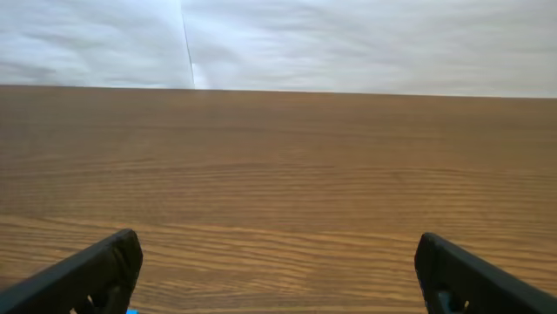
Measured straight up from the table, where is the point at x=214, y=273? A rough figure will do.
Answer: 0.00 meters.
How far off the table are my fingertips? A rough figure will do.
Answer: 0.17 meters.
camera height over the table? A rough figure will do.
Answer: 0.25 meters.
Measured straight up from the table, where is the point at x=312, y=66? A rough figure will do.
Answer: 0.06 meters.
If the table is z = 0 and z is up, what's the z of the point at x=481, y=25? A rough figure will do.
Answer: 0.14 meters.
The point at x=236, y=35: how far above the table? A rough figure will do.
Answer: 0.11 meters.
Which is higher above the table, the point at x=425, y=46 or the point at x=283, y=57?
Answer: The point at x=425, y=46.
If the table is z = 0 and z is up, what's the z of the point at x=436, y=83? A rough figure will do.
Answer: 0.03 meters.
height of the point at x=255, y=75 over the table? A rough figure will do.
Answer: 0.03 meters.
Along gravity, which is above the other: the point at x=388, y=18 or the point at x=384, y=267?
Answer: The point at x=388, y=18.
